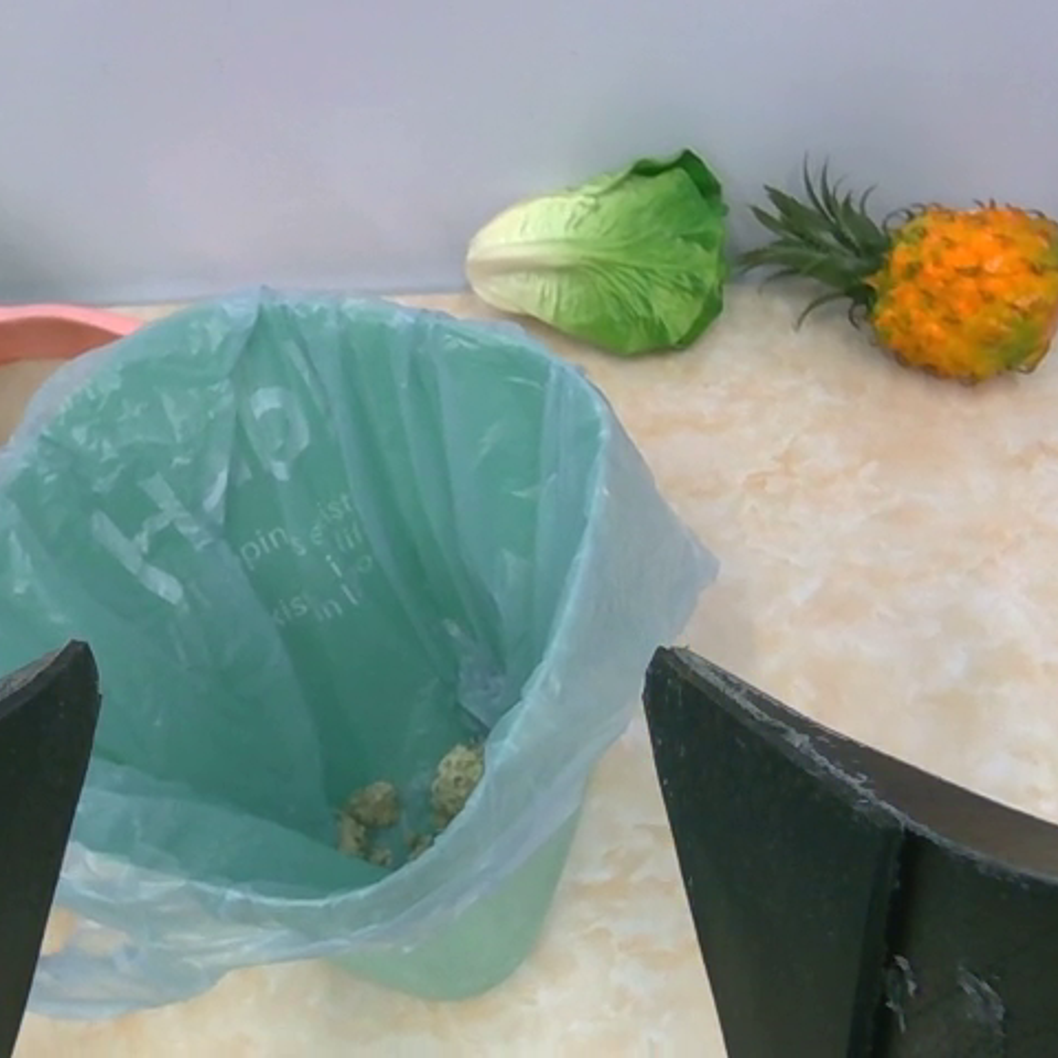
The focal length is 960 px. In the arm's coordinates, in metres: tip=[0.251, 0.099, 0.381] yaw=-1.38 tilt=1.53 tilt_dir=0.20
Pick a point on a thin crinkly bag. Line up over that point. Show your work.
Thin crinkly bag: at (314, 497)
Going straight down, the gripper lands at: (477, 899)
Gap right in the picture ≈ -0.069 m
Gap up in the picture ≈ 0.195 m
Picture right, in the arm's axes = (cos(yaw), sin(yaw)) = (cos(-1.38), sin(-1.38)) = (0.190, -0.982)
Picture up, in the arm's axes = (-sin(yaw), cos(yaw)) = (0.982, 0.190)
Move = gap right · picture right + gap up · picture up = -0.069 · (0.190, -0.982) + 0.195 · (0.982, 0.190) = (0.178, 0.105) m
Goal = tip + move = (0.251, 0.099) + (0.178, 0.105) = (0.429, 0.204) m
Length of the move = √(0.178² + 0.105²) = 0.207 m
Already lined up (within 0.02 m)? 0.207 ≥ 0.02, so no
